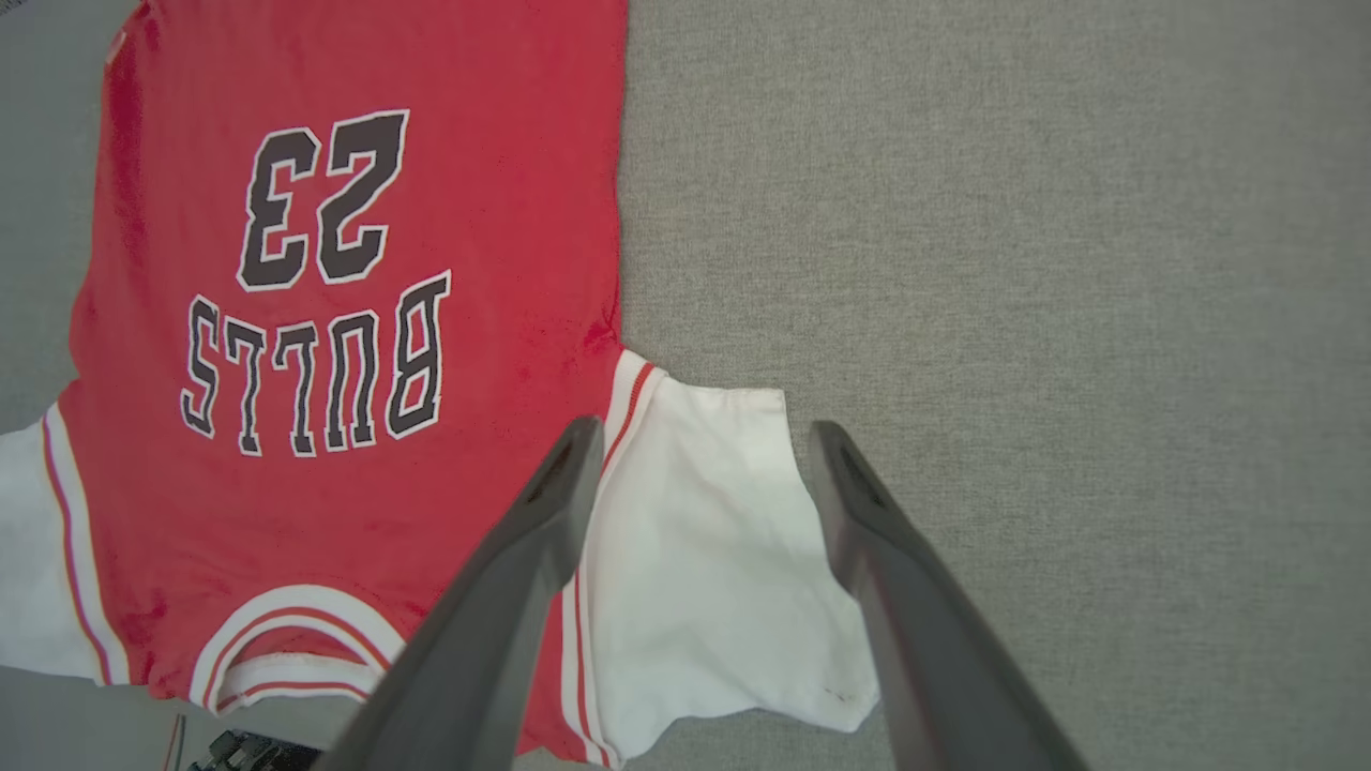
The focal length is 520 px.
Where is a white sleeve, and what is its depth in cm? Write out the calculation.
Pixel: (725, 617)
Edge pixels: (694, 387), (737, 711)
Apparent size = √((737 - 694)² + (711 - 387)²) = 327 px
Real size ≈ 12.1 cm
Distance from the camera = focal length · real size / apparent size = 520 · 12.1 / 327 = 19.2 cm
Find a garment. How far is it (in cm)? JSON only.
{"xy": [345, 317], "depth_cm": 23.2}
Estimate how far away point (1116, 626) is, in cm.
16.8
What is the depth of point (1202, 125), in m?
0.180
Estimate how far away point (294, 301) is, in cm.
23.9
